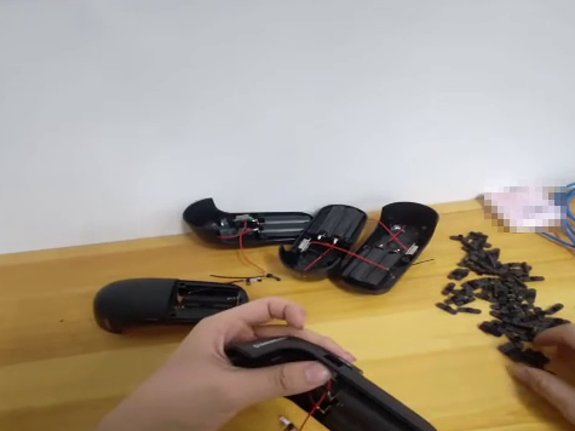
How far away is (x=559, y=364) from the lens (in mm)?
268

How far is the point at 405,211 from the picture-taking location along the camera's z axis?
0.39m

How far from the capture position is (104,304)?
13.58 inches

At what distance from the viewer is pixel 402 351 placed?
29.9cm

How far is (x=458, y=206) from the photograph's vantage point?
1.503 feet

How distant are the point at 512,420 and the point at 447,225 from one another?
0.27 meters

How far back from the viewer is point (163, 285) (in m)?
0.34

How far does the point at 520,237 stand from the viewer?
0.40 metres

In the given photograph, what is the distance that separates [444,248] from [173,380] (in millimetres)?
310

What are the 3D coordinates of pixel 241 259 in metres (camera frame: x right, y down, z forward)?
(-0.048, 0.064, 0.417)

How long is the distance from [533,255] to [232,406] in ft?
1.14

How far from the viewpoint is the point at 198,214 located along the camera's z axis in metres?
0.42

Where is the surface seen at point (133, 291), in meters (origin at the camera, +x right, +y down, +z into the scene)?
(-0.134, 0.090, 0.346)

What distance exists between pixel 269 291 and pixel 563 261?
0.30 meters

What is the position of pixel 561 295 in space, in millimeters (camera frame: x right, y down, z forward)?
(256, 97, 324)

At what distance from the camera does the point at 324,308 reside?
0.35 meters
